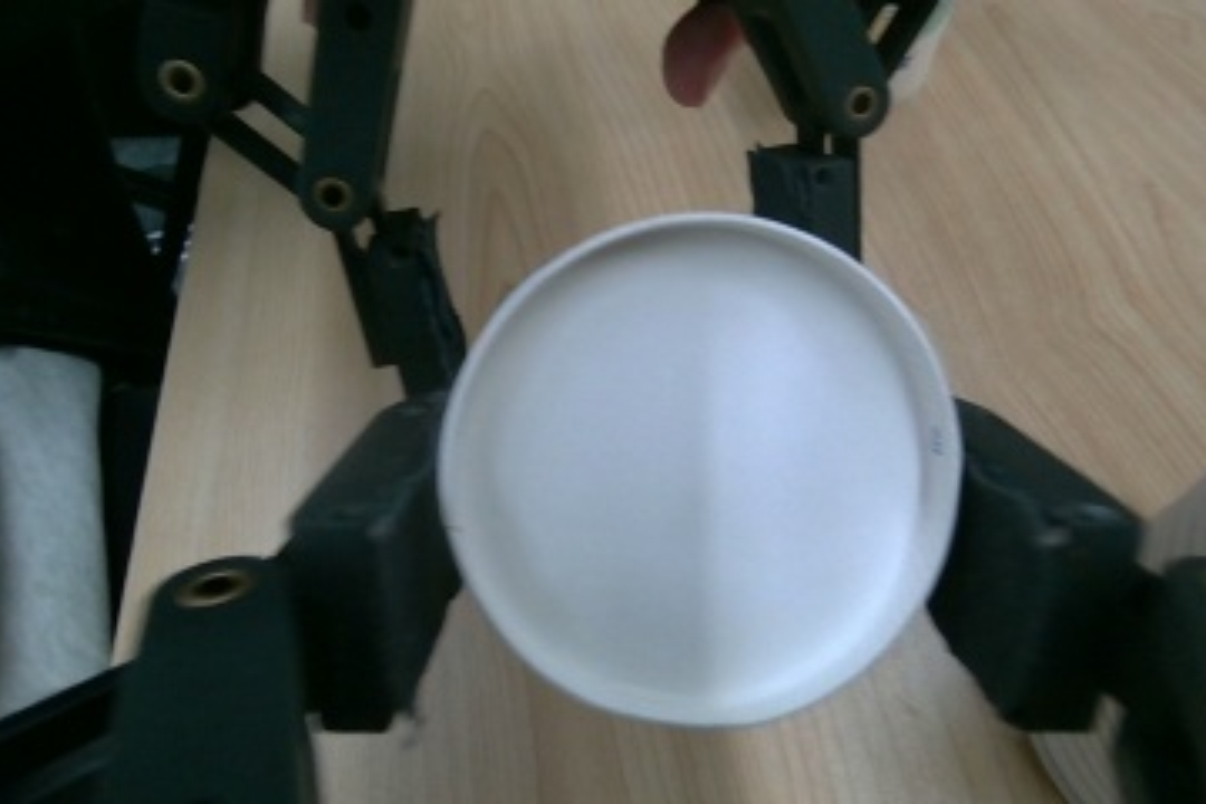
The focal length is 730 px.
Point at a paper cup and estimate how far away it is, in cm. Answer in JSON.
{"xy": [701, 453], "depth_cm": 8.0}
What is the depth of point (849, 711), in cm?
17.5
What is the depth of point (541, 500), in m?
0.08
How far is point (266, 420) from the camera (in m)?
0.24
